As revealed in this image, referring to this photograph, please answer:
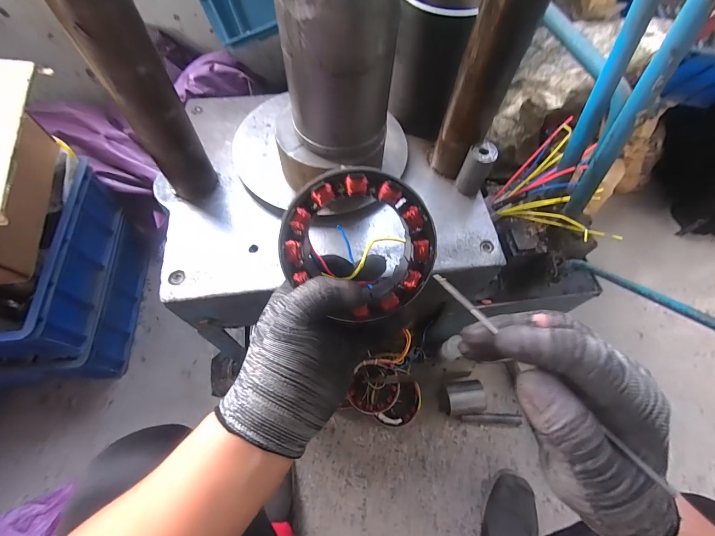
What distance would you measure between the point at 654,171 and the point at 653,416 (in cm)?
132.4

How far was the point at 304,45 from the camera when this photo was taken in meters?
0.302

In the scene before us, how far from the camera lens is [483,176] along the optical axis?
0.475 meters

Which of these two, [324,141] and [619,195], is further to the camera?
[619,195]

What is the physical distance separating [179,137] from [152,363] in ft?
2.043

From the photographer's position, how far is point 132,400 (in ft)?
2.516

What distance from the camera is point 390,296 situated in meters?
0.260

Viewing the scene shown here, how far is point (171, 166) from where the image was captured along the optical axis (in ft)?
1.394

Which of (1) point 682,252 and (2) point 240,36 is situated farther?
(1) point 682,252

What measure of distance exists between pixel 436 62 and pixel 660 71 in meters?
0.248

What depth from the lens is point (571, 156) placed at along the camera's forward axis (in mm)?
508

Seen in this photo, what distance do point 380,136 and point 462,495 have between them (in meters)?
0.735

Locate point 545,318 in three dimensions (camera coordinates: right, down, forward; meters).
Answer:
(0.116, 0.031, 0.204)

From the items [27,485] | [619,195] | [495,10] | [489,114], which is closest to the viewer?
[495,10]

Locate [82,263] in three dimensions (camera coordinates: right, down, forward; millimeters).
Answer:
(-563, -10, 679)

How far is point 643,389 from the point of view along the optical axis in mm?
171

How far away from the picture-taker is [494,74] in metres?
0.386

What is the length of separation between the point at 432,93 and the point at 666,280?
100.1cm

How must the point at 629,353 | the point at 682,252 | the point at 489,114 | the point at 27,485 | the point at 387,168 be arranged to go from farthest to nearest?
the point at 682,252 > the point at 629,353 > the point at 27,485 > the point at 387,168 > the point at 489,114

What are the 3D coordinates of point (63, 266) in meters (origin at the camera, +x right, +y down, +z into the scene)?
(-0.560, -0.004, 0.634)

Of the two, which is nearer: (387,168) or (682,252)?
(387,168)

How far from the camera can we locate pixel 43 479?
0.702 m

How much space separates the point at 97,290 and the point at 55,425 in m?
0.331
